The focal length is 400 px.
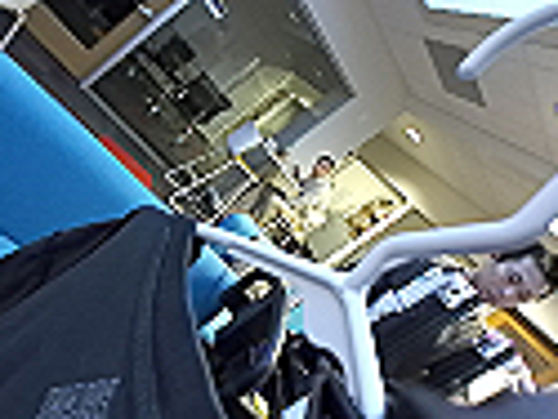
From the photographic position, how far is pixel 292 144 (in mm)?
4210

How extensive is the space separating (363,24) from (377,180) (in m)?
1.667

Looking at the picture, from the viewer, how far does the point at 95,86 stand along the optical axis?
12.131 ft

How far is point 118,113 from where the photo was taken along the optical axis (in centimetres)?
378.3

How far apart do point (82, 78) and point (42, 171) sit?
3.066 metres

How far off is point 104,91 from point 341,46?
2.305m

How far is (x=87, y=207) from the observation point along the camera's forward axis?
3.287 feet

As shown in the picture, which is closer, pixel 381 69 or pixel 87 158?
pixel 87 158

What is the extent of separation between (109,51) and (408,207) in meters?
3.514

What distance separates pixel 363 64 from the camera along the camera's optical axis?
4053mm

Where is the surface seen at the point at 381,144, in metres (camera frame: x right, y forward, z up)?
(1.164, 4.590, 0.734)

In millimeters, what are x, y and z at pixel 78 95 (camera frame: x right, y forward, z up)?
(-1666, 3304, 945)

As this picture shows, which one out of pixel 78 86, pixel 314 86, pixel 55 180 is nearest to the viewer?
pixel 55 180

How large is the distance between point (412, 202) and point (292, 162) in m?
1.590

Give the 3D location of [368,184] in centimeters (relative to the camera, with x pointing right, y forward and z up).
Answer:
(103.6, 468.2, 28.3)

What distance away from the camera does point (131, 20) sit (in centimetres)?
347.2

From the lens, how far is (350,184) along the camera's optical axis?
469.1 centimetres

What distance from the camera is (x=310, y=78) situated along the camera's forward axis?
4.208m

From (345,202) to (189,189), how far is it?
6.352ft

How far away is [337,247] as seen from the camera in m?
4.735

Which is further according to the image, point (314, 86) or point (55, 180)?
point (314, 86)

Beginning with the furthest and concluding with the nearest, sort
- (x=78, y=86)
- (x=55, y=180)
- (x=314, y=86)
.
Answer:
(x=314, y=86) > (x=78, y=86) > (x=55, y=180)

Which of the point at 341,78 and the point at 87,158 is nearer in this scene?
the point at 87,158
